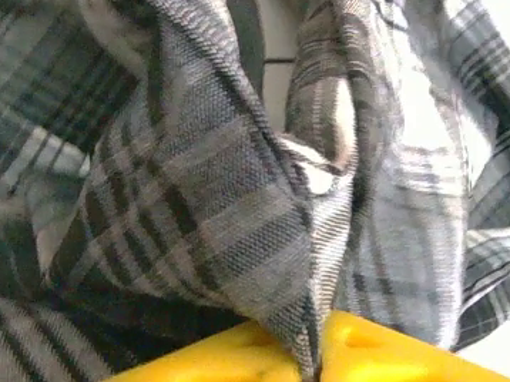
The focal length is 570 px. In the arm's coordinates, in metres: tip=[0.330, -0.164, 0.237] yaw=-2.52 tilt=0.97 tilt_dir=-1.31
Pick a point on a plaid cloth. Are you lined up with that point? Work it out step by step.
Plaid cloth: pixel (496, 224)
Spot straight below the gripper: (94, 362)
Error right in the picture ≈ 0.252 m
Error up in the picture ≈ 0.094 m
Picture right, in the arm's axes = (cos(yaw), sin(yaw)) = (cos(-2.52), sin(-2.52)) = (-0.813, -0.582)
Picture up, in the arm's axes = (-sin(yaw), cos(yaw)) = (0.582, -0.813)
Move = error right × picture right + error up × picture up = 0.252 × (-0.813, -0.582) + 0.094 × (0.582, -0.813) = (-0.150, -0.223) m
Goal = tip + move = (0.330, -0.164) + (-0.150, -0.223) = (0.180, -0.387) m
Length of the move = √((-0.150)² + (-0.223)²) = 0.269 m
Lined up (within 0.02 m)? 0.269 ≥ 0.02, so no
